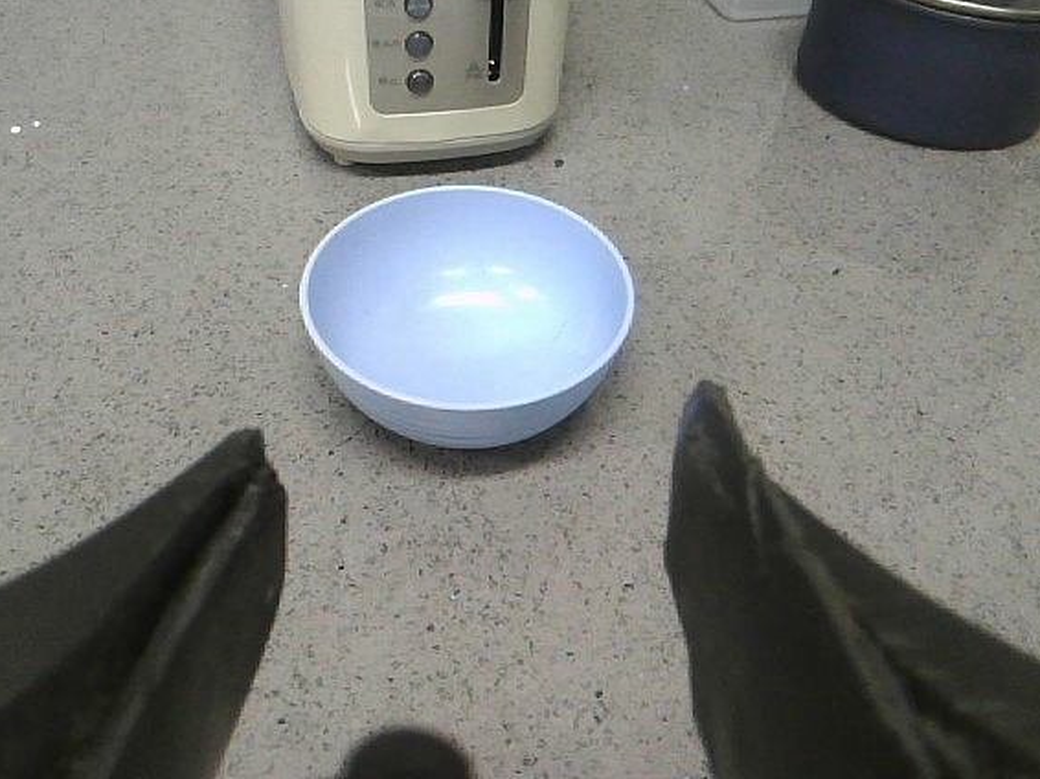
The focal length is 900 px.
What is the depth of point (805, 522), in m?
0.090
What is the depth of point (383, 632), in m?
0.308
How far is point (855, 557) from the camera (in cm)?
8.5
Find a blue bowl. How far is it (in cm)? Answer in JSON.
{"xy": [467, 309], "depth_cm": 41.3}
